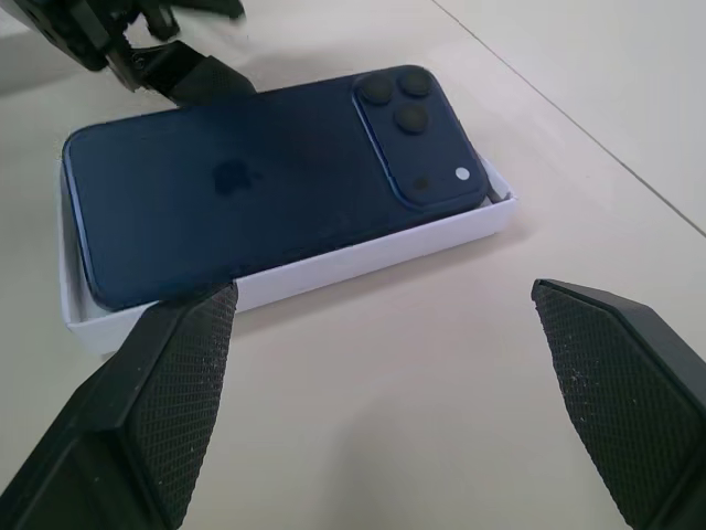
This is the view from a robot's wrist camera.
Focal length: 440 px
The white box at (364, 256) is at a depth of 17.4 cm.
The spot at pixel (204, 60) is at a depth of 21.6 cm.
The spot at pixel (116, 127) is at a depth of 18.1 cm.
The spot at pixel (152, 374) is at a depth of 6.2 cm.
